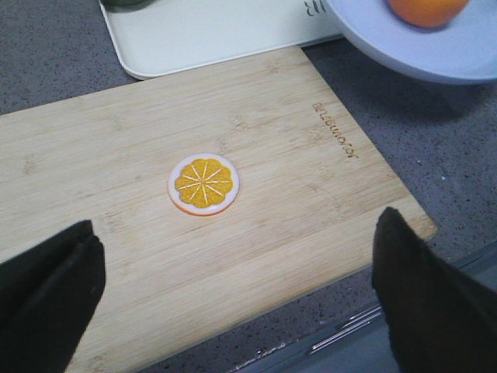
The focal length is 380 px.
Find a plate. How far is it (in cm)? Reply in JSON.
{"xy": [453, 54], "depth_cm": 35.6}
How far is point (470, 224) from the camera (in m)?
0.316
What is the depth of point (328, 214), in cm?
30.3
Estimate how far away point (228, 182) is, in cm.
31.0
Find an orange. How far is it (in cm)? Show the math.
Pixel: (204, 184)
Edges: (168, 184), (238, 184)
Apparent size = 238 - 168 = 70 px
Actual size ≈ 5.6 cm
Depth = focal length × actual size / apparent size = 380 × 5.6 / 70 = 30.4 cm
